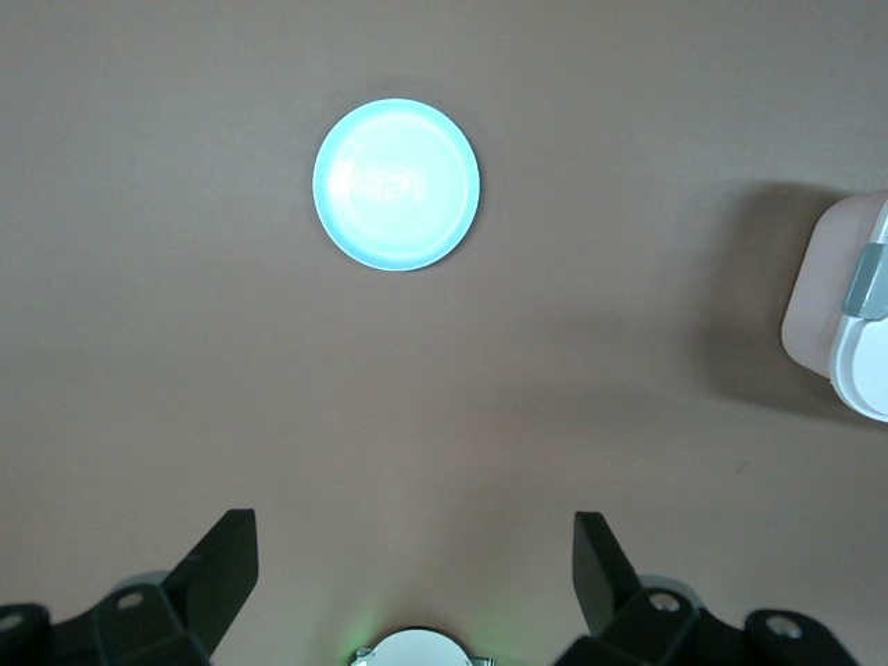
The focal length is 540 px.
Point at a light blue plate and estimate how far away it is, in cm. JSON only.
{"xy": [396, 186], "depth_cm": 60.0}
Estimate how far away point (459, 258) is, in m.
0.624
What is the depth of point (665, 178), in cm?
59.9
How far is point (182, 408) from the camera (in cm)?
67.1
